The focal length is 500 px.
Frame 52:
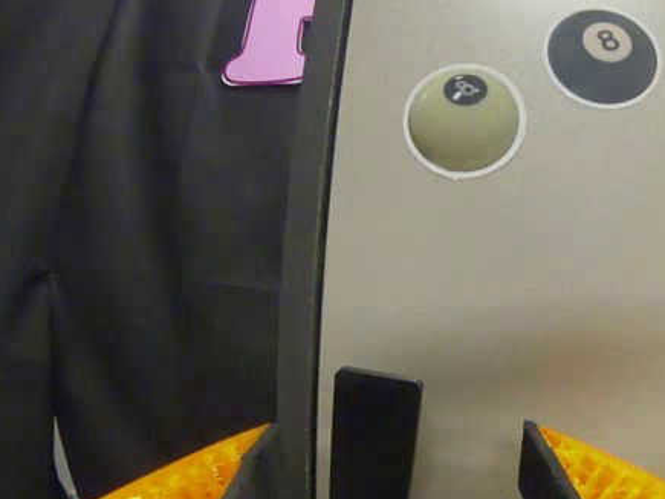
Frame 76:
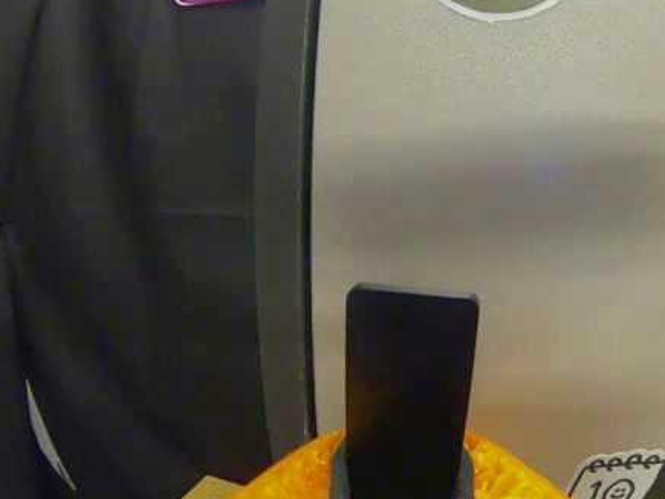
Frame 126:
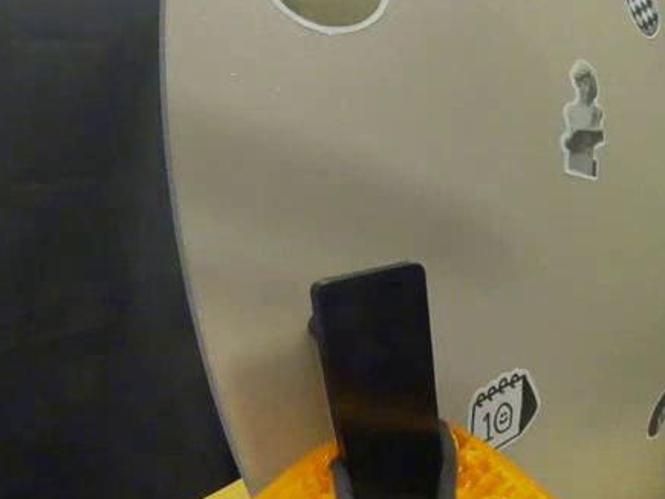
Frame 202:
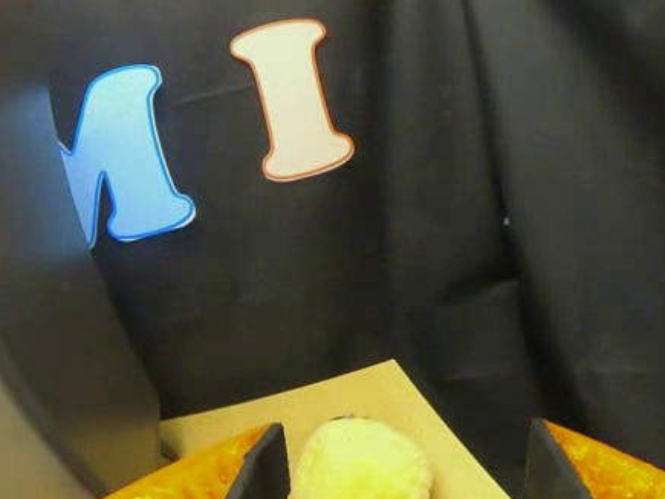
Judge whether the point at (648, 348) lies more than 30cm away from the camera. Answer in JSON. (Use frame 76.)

{"estimate": false}

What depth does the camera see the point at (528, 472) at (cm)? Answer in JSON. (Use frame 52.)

{"estimate_cm": 13.5}

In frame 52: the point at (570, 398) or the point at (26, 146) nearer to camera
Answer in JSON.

{"estimate": "point at (570, 398)"}

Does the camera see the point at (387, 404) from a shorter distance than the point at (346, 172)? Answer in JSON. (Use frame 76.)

{"estimate": true}

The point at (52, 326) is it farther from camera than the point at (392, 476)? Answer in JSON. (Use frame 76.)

{"estimate": true}

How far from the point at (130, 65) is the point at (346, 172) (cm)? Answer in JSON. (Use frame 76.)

{"estimate_cm": 77.7}

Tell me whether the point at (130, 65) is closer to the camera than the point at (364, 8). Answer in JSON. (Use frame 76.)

{"estimate": false}

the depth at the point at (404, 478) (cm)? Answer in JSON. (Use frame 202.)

{"estimate_cm": 48.0}

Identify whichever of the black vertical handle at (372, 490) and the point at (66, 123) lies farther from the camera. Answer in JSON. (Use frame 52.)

{"estimate": "point at (66, 123)"}

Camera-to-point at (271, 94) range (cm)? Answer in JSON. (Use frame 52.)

{"estimate_cm": 85.4}

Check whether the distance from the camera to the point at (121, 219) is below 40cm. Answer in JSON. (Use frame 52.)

{"estimate": false}

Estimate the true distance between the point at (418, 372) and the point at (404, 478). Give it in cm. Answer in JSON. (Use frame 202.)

{"estimate_cm": 55.9}

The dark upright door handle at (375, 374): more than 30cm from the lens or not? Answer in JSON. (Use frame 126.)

{"estimate": false}

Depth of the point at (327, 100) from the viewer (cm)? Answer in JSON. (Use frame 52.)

{"estimate_cm": 20.4}

